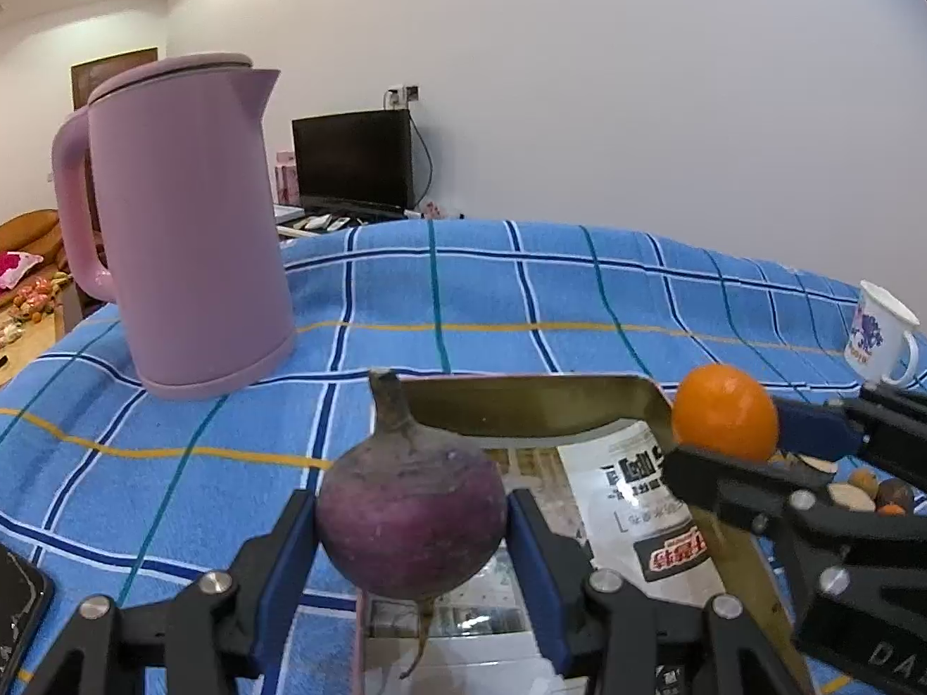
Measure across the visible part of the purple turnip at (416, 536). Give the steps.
Actual span ≈ 4.5 cm
Opposite edges: (326, 474), (472, 575)
Apparent span = √((472 - 326)² + (575 - 474)²) = 178 px
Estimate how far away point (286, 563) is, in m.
0.086
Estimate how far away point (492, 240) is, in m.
0.385
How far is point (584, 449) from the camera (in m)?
0.226
